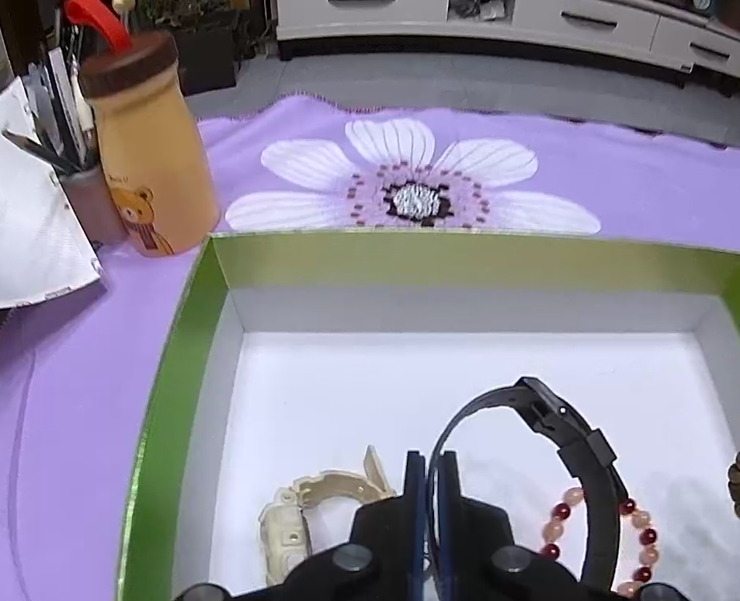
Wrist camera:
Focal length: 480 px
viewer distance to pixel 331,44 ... 1.572 m
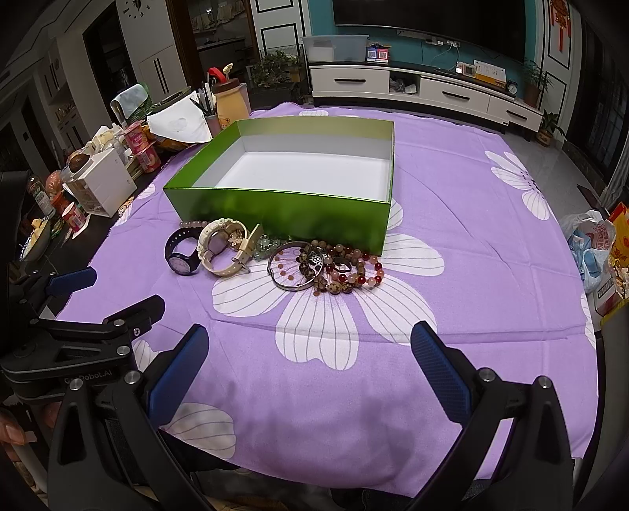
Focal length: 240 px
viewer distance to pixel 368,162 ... 0.361 m
